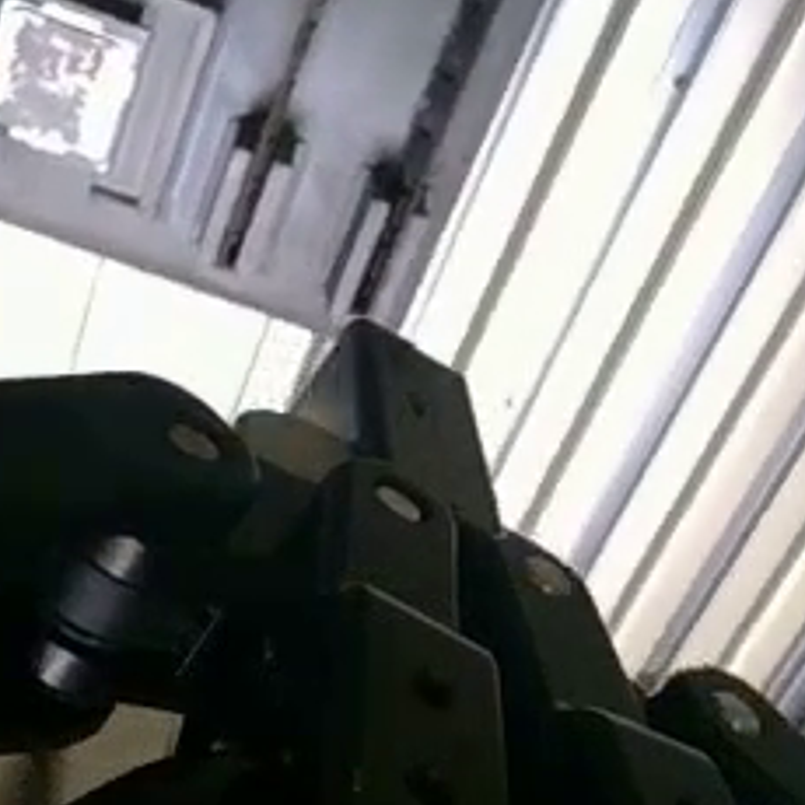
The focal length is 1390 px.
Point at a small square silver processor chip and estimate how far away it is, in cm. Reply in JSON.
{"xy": [54, 78], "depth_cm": 33.4}
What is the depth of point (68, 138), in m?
0.341
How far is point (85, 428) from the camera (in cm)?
10.0
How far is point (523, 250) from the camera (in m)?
0.374
